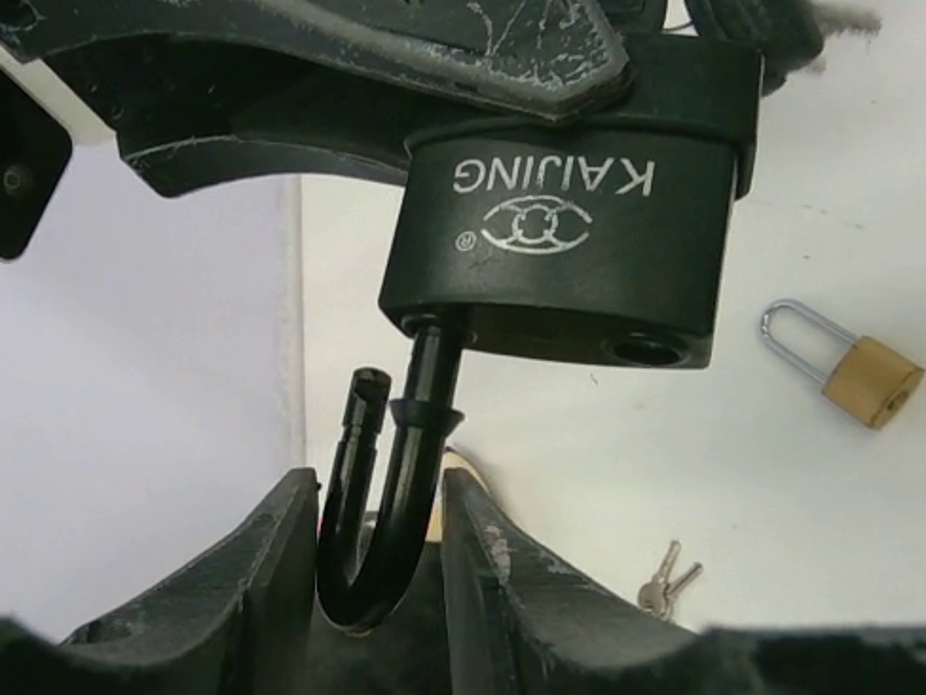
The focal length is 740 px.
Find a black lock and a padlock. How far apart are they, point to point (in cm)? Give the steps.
Black lock: at (570, 244), depth ~ 10.6 cm
Padlock: at (873, 380), depth ~ 29.6 cm
Difference in the image plane ~ 17.0 cm
Depth difference = 29.6 - 10.6 = 19.0 cm
Straight-line distance = sqrt(difference in the image plane**2 + depth difference**2) = sqrt(17.0**2 + 19.0**2) = 25.5 cm
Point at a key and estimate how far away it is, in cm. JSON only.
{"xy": [746, 0], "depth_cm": 12.3}
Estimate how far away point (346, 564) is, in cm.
11.8
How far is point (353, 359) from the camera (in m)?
0.688
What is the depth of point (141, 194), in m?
0.730
